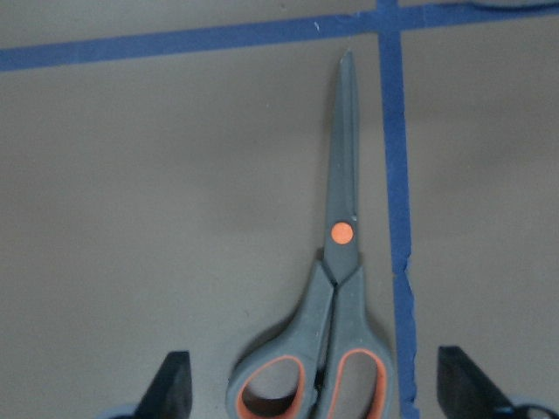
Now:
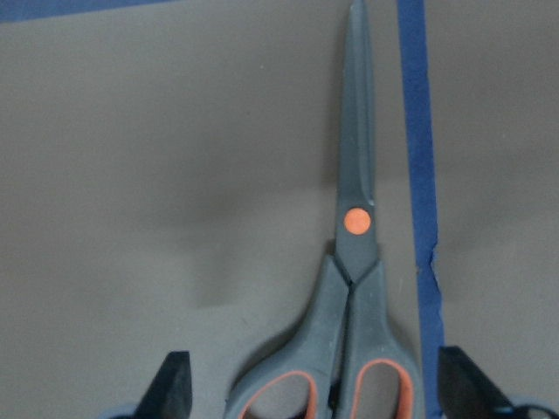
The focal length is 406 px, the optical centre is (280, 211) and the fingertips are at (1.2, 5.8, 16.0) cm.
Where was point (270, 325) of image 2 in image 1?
[268, 317]
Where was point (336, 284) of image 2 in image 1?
[323, 285]
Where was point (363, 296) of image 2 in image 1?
[346, 295]
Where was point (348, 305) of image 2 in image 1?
[332, 302]
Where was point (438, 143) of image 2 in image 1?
[412, 171]
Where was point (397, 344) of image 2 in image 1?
[374, 336]
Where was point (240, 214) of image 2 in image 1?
[246, 223]
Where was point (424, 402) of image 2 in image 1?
[398, 389]
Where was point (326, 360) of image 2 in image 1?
[313, 347]
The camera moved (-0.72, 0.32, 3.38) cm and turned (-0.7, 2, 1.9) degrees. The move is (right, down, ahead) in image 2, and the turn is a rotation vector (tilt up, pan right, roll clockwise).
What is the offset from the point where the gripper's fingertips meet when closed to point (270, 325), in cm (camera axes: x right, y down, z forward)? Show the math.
In image 1: (268, 317)
Lens distortion: small
Without the rotation = (268, 317) rotated by (0.7, -2, -1.9) degrees = (257, 312)
Shift in x = 257 − 270 = -13 px
Pixels from centre = 257 − 280 = -23 px
Depth = (focal length × move right − pixels from centre × move ahead) / shift = (406 × (-0.72) − (-23) × 3.38) / (-13) = (-292.32 − (-77.74)) / (-13) = -214.58 / (-13) = 16.5 cm
Right of the camera = (x − centre x) × depth / focal length = (270 − 280) × 16.5 / 406 = -0.4 cm
Down from the camera = (y − centre y) × depth / focal length = (325 − 211) × 16.5 / 406 = 4.6 cm
Offset = (right, down, depth) − fingertips = (-0.4, 4.6, 16.5) − (1.2, 5.8, 16.0) = (-1.6, -1.2, 0.5) cm
Between the fingers? maybe
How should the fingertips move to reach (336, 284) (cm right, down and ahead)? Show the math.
In image 1: (323, 285)
Lens distortion: small
Without the rotation = (323, 285) rotated by (0.7, -2, -1.9) degrees = (311, 278)
Shift in x = 311 − 336 = -25 px
Pixels from centre = 311 − 280 = 31 px
Depth = (focal length × move right − pixels from centre × move ahead) / shift = (406 × (-0.72) − 31 × 3.38) / (-25) = (-292.32 − 104.78) / (-25) = -397.1 / (-25) = 15.9 cm
Right of the camera = (x − centre x) × depth / focal length = (336 − 280) × 15.9 / 406 = 2.2 cm
Down from the camera = (y − centre y) × depth / focal length = (284 − 211) × 15.9 / 406 = 2.9 cm
Offset = (right, down, depth) − fingertips = (2.2, 2.9, 15.9) − (1.2, 5.8, 16.0) = (1.0, -2.9, -0.1) cm
Between the fingers? no
